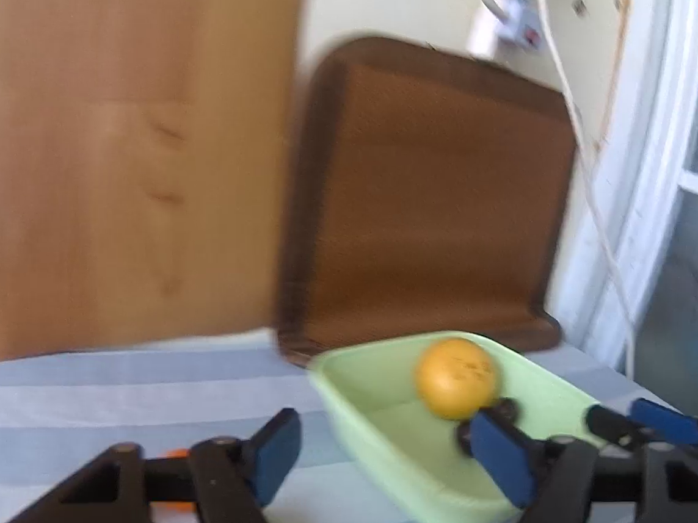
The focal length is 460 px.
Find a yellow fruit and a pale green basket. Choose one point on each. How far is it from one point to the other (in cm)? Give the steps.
Yellow fruit: pixel (458, 381), depth ≈ 32.8 cm
Pale green basket: pixel (441, 507), depth ≈ 21.7 cm
Difference in the image plane ≈ 5.5 cm
Depth difference = 32.8 - 21.7 = 11.1 cm
Straight-line distance = √(difference in the image plane² + depth difference²) = √(5.5² + 11.1²) = 12.4 cm
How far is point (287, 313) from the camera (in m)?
0.442
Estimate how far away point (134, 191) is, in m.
0.329
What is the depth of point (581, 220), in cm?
61.9
